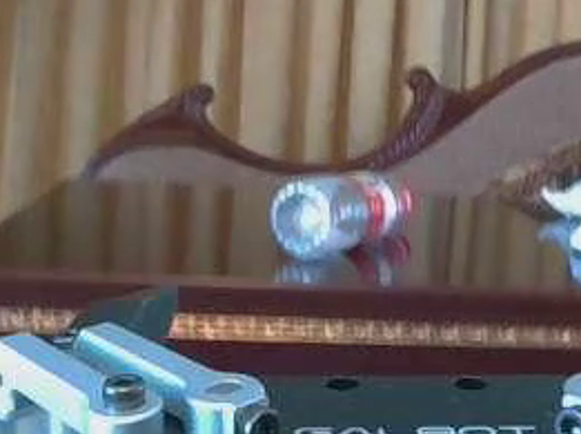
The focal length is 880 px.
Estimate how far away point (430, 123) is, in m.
2.32
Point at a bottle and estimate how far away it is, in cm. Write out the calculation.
Position in the image: (321, 214)
Edge pixels: (337, 174), (344, 249)
Span in the image = sqrt((344 - 337)^2 + (249 - 174)^2) = 75 px
Actual span: about 6.1 cm
Distance from the camera = focal length * actual span / span in the image = 880 * 6.1 / 75 = 71.6 cm
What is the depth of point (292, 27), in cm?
280.9
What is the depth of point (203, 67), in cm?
273.3
